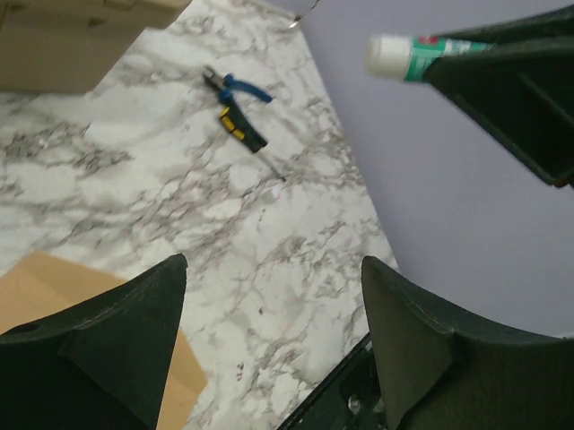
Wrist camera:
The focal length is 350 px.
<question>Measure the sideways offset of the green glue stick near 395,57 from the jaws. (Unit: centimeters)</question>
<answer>5.3 centimeters to the right.</answer>
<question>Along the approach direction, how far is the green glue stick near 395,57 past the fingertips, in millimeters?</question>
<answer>72 millimeters.</answer>
